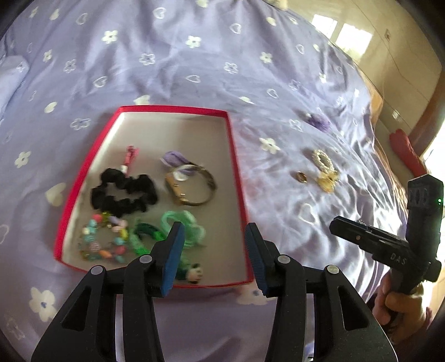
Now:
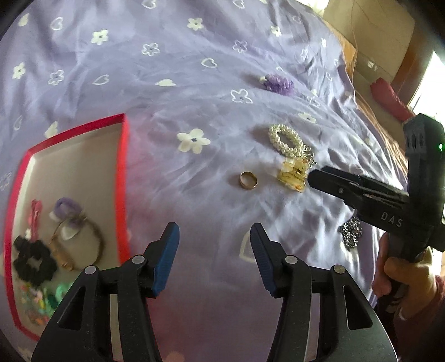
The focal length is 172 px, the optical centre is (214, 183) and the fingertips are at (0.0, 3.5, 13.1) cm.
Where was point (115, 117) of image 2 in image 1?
[218, 111]
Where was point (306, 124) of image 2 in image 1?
[335, 154]
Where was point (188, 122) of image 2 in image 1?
[265, 133]
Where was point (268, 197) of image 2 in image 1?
[312, 190]
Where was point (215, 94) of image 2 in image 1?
[280, 119]
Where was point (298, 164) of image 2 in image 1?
[330, 175]
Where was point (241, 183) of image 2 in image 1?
[297, 177]
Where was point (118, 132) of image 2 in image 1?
[216, 123]
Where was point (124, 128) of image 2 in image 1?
[229, 122]
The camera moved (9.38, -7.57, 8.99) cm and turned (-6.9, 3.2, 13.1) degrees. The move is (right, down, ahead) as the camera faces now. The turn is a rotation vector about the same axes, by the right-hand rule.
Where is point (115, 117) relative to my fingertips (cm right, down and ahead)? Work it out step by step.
Match in image 1: (218, 111)
Lens distortion: too large to triangulate
Depth by eye: about 19.5 cm
Right of the camera: about -13.7 cm
Down from the camera: about -9.0 cm
Offset = (right, down, depth) - fingertips = (-13.7, -9.0, 19.5) - (0.0, 3.5, 13.1) = (-13.7, -12.5, 6.4) cm
Between the fingers? no
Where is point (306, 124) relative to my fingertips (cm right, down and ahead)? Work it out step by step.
Match in image 1: (335, 154)
Lens distortion: too large to triangulate
Depth by eye: about 26.8 cm
Right of the camera: about 16.8 cm
Down from the camera: about -10.7 cm
Offset = (right, down, depth) - fingertips = (16.8, -10.7, 26.8) - (0.0, 3.5, 13.1) = (16.8, -14.2, 13.7) cm
Between the fingers? no
